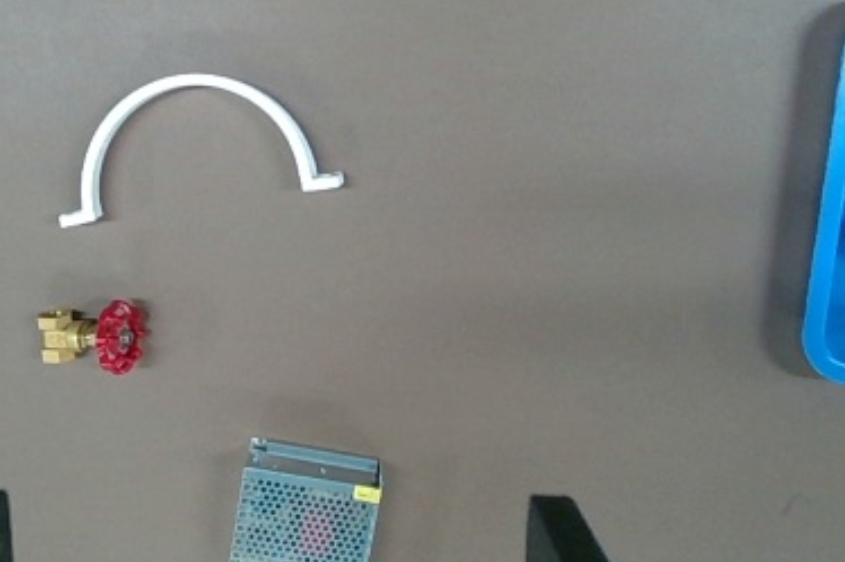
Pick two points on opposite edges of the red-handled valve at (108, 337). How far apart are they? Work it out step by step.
Physical size ~ 7.2 cm
Edge pixels: (44, 337), (143, 337)
Size in the image = 143 - 44 = 99 px
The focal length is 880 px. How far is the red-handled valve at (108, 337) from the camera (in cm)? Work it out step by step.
Distance from the camera = focal length * physical size / size in the image = 880 * 7.2 / 99 = 64.0 cm
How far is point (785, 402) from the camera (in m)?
0.634
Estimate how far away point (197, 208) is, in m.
0.630
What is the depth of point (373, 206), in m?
0.625
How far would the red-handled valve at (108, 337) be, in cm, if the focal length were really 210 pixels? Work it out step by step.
Distance from the camera = focal length * physical size / size in the image = 210 * 7.2 / 99 = 15.3 cm
